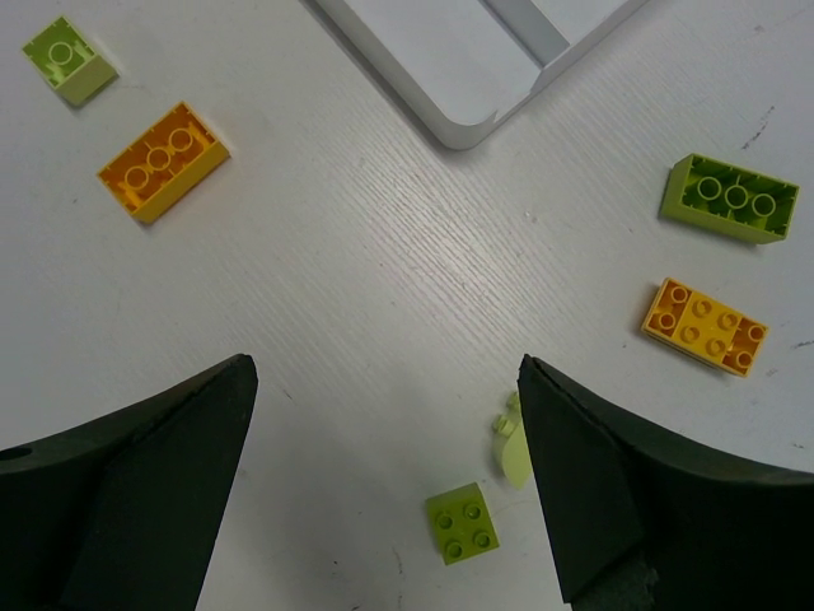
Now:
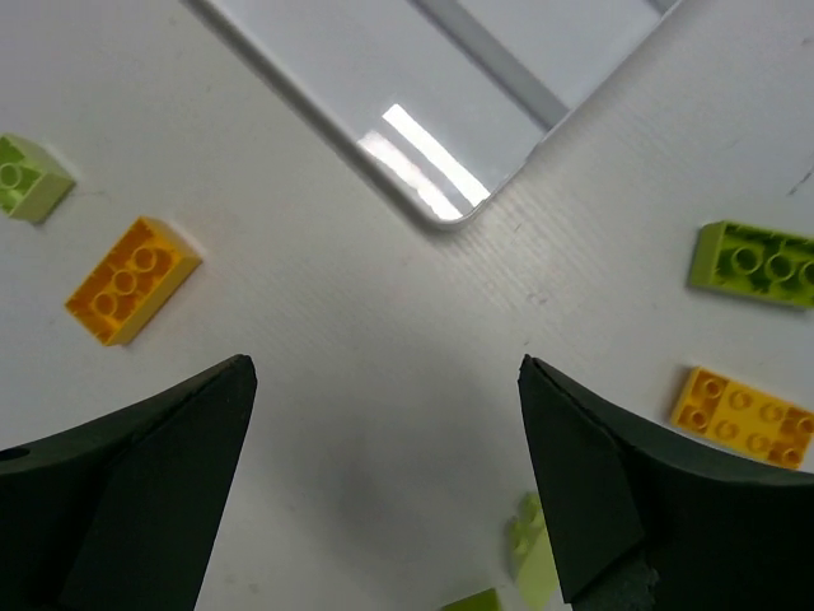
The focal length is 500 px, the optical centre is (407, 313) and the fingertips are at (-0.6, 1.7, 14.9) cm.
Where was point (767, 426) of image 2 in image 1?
[723, 332]
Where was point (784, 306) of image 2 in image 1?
[737, 238]
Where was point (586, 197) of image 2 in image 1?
[577, 135]
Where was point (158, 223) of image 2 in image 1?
[195, 114]
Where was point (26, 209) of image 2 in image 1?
[69, 88]
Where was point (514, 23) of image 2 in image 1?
out of view
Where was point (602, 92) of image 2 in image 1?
[595, 48]
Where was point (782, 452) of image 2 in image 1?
[736, 355]
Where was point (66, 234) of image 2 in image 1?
[102, 121]
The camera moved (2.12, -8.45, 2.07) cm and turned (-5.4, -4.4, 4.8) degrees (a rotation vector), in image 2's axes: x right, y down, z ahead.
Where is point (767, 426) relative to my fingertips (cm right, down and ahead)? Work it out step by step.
Match in image 1: (723, 332)
Lens distortion: small
With the camera's turn undone = (723, 332) rotated by (5.4, 4.4, -4.8) degrees = (779, 255)
Shift in y = 255 − 426 = -171 px
Pixels from centre = 255 − 313 = -58 px
Depth = (focal length × move down − pixels from centre × move ahead) ÷ shift = (500 × (-8.45) − (-58) × 2.07) ÷ (-171) = (-4225 − (-120.06)) ÷ (-171) = -4104.94 ÷ (-171) = 24.0 cm
Right of the camera ≈ 17.5 cm
Down from the camera ≈ 5.5 cm
Offset = (right, down, depth) − fingertips = (17.5, 5.5, 24.0) − (-0.6, 1.7, 14.9) = (18.1, 3.8, 9.1) cm
Between the fingers? no
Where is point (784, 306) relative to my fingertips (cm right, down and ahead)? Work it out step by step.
Match in image 1: (737, 238)
Lens distortion: small
With the camera's turn undone = (737, 238) rotated by (5.4, 4.4, -4.8) degrees = (793, 152)
Shift in y = 152 − 306 = -154 px
Pixels from centre = 152 − 313 = -161 px
Depth = (focal length × move down − pixels from centre × move ahead) ÷ shift = (500 × (-8.45) − (-161) × 2.07) ÷ (-154) = (-4225 − (-333.27)) ÷ (-154) = -3891.73 ÷ (-154) = 25.3 cm
Right of the camera ≈ 19.4 cm
Down from the camera ≈ -0.4 cm
Offset = (right, down, depth) − fingertips = (19.4, -0.4, 25.3) − (-0.6, 1.7, 14.9) = (20.0, -2.1, 10.4) cm
Between the fingers? no
